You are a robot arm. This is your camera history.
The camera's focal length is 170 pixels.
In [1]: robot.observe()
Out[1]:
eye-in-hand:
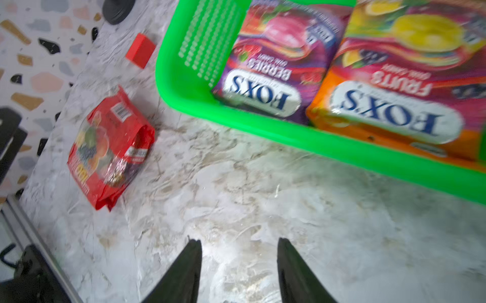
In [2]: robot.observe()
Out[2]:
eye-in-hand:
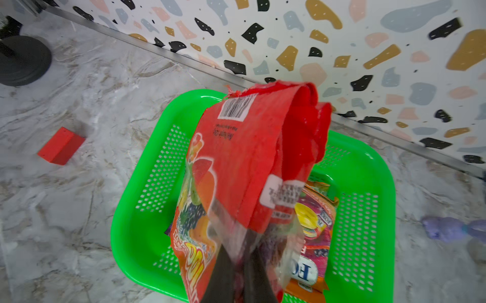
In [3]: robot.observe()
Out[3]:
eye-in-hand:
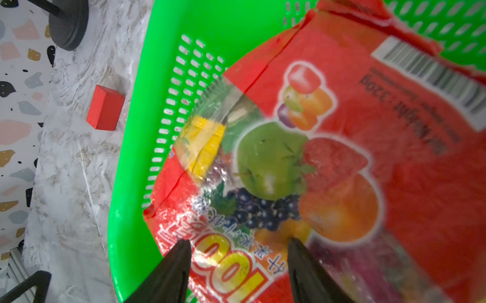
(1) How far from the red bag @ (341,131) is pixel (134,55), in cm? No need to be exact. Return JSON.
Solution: {"estimate_cm": 32}
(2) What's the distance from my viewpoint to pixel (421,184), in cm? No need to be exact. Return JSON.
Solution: {"estimate_cm": 8}
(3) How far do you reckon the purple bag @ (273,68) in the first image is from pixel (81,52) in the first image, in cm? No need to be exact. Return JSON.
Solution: {"estimate_cm": 64}
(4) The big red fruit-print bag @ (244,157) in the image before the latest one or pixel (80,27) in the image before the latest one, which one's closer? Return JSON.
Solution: {"estimate": "big red fruit-print bag @ (244,157) in the image before the latest one"}
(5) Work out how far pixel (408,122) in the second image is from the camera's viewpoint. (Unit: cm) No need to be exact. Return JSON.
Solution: {"estimate_cm": 37}
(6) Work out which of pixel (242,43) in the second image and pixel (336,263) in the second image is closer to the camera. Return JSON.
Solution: {"estimate": "pixel (336,263) in the second image"}
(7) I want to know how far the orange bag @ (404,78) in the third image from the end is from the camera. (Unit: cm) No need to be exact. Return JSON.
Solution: {"estimate_cm": 16}
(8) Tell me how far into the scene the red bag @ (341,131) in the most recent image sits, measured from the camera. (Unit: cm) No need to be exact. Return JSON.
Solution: {"estimate_cm": 9}
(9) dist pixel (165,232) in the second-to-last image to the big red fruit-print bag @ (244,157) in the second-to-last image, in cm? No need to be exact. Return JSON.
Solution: {"estimate_cm": 25}
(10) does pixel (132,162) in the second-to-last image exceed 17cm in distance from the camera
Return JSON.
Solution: {"estimate": true}
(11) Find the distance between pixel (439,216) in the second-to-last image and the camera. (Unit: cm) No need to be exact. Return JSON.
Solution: {"estimate_cm": 36}
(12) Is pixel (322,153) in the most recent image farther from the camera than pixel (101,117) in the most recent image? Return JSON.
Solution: {"estimate": false}
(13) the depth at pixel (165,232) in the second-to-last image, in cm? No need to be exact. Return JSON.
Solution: {"estimate_cm": 28}
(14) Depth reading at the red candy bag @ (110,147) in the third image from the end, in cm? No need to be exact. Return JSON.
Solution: {"estimate_cm": 29}
